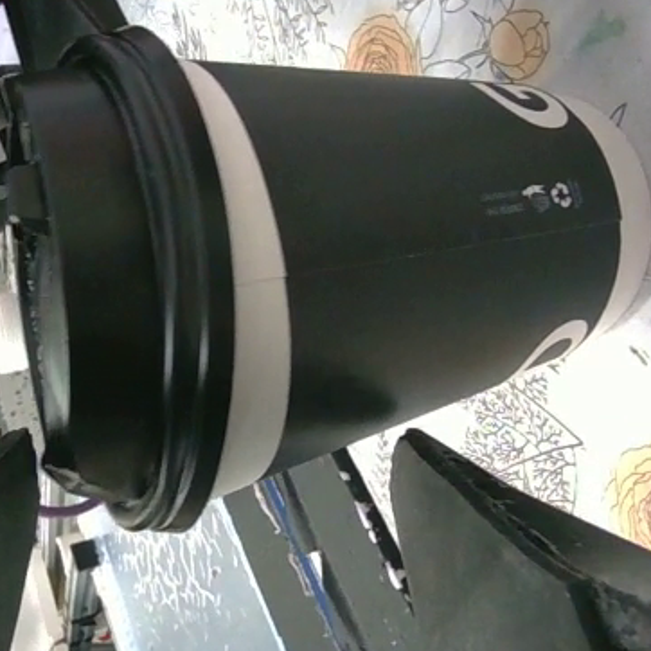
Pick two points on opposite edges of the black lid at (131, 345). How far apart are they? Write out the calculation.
Physical size ≈ 7.9 cm
Opposite edges: (103, 35), (149, 527)
Apparent size = √((149 - 103)² + (527 - 35)²) = 494 px
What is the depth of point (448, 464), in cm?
11.7
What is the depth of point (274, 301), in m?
0.11
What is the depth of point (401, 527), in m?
0.14
